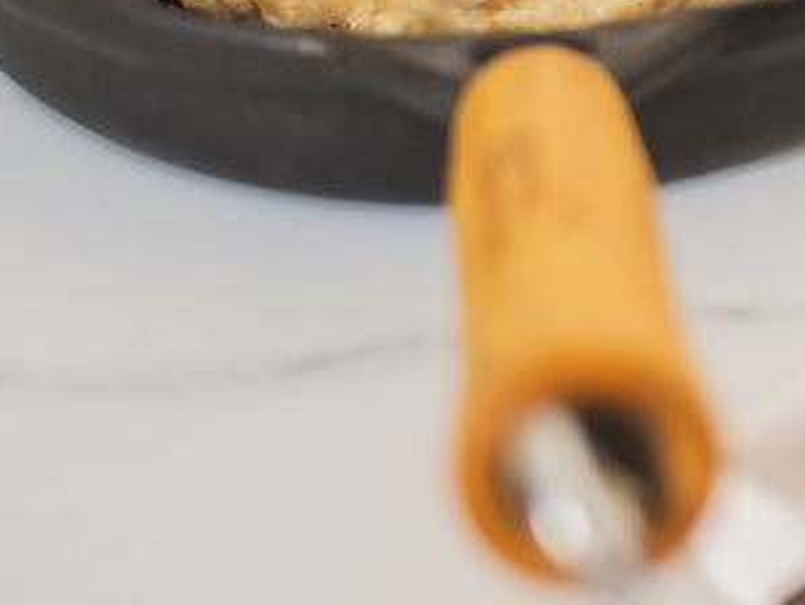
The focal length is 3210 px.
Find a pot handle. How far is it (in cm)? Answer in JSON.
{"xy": [566, 323], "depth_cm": 46.7}
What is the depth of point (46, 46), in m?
0.663
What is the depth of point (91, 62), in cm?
65.5
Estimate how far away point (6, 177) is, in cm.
68.1
